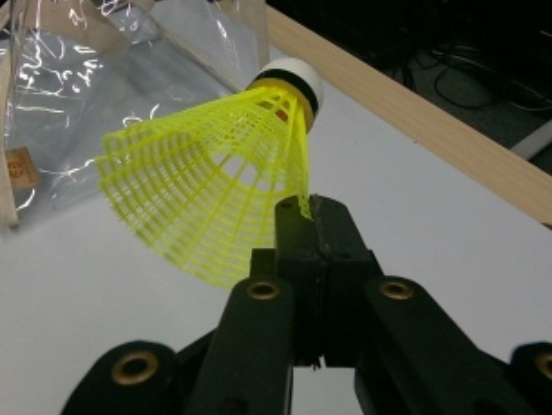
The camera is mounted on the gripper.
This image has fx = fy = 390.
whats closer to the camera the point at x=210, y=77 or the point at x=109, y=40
the point at x=109, y=40
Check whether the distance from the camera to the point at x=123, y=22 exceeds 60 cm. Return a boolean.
false
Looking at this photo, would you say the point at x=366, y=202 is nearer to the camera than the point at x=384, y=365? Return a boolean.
false
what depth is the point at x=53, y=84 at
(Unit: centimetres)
37.2 cm
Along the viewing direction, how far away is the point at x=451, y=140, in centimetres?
41.7 cm
